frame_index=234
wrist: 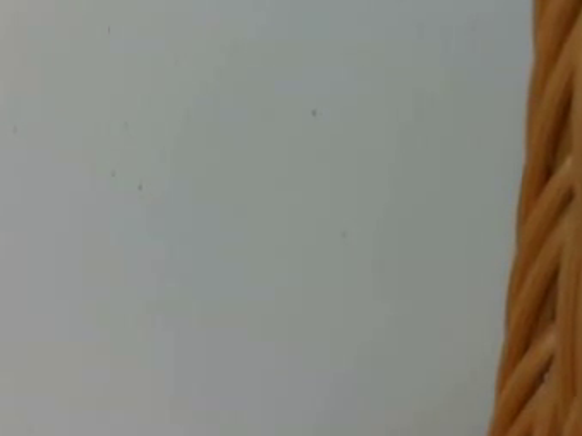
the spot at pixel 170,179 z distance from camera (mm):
232
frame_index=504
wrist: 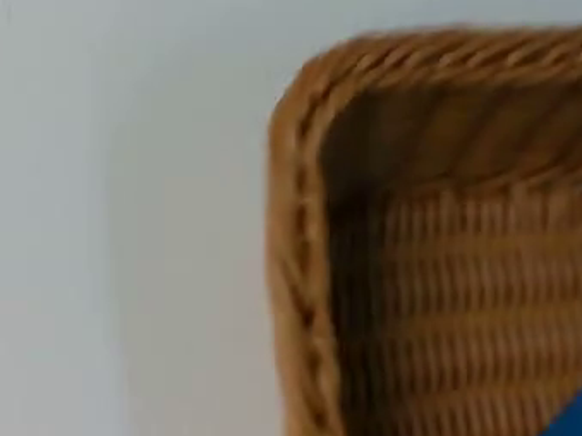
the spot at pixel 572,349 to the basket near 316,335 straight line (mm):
135
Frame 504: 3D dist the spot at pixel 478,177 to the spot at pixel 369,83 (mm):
96
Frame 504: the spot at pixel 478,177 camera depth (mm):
371
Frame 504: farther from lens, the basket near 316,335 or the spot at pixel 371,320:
spot at pixel 371,320
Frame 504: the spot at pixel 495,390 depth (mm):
362
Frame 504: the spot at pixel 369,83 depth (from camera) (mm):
289
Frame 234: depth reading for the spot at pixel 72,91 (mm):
220
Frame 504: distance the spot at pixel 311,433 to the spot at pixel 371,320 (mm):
77
